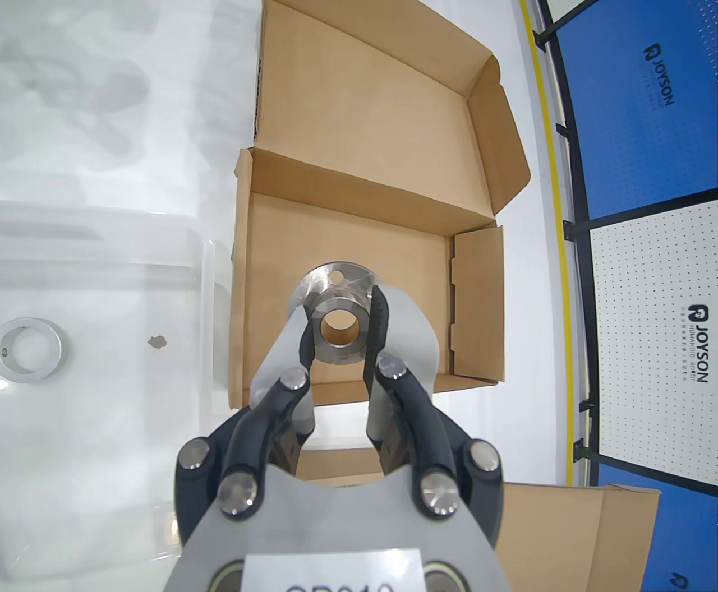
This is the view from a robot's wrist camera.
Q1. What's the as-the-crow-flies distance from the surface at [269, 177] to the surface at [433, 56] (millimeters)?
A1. About 309mm

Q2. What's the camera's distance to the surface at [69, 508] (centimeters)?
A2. About 20.1cm

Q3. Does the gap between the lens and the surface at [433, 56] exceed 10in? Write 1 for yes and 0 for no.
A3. 1

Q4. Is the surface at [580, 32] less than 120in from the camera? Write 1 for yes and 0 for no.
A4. 1

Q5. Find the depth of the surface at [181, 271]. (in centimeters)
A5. About 25.3cm

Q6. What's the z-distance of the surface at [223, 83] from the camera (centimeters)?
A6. About 28.2cm

